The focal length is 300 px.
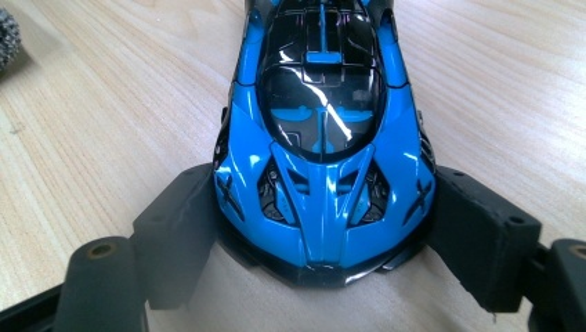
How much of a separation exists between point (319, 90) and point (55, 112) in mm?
117

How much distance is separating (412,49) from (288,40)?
77 millimetres

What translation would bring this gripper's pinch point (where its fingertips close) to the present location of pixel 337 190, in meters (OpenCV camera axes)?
(0.004, 0.001, -0.024)

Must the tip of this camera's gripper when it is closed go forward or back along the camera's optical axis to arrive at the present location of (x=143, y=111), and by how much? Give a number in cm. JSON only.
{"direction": "forward", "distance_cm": 1.8}

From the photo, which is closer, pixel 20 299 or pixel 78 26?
pixel 20 299

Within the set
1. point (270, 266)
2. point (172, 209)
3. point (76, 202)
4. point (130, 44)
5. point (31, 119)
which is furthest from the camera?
point (130, 44)

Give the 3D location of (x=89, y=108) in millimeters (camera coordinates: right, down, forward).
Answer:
(-90, -25, 132)

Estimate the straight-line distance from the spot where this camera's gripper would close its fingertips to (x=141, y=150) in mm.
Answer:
71

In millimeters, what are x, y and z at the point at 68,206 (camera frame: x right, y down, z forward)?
(-81, 15, 108)

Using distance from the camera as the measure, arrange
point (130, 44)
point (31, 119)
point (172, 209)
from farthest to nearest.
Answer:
point (130, 44), point (31, 119), point (172, 209)

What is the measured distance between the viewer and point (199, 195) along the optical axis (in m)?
0.075

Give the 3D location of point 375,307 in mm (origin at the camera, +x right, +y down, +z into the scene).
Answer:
(25, 43, 91)

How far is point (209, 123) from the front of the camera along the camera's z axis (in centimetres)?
12.7

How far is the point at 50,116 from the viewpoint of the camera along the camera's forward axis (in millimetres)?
129

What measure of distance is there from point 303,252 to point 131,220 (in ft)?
0.207

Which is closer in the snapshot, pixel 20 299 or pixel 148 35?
pixel 20 299

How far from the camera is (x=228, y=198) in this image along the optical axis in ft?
0.286

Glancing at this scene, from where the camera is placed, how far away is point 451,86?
0.449 feet

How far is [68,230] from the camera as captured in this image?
0.104 m

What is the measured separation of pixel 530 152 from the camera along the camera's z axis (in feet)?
0.389

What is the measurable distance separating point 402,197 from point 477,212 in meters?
0.022

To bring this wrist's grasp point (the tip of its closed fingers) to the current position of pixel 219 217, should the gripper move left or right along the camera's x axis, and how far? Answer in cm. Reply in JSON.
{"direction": "left", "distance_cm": 2.9}

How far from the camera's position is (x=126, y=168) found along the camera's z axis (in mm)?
116

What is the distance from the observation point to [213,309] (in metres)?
0.091

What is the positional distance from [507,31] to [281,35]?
0.129m

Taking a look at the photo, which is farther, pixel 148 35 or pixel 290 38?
pixel 148 35
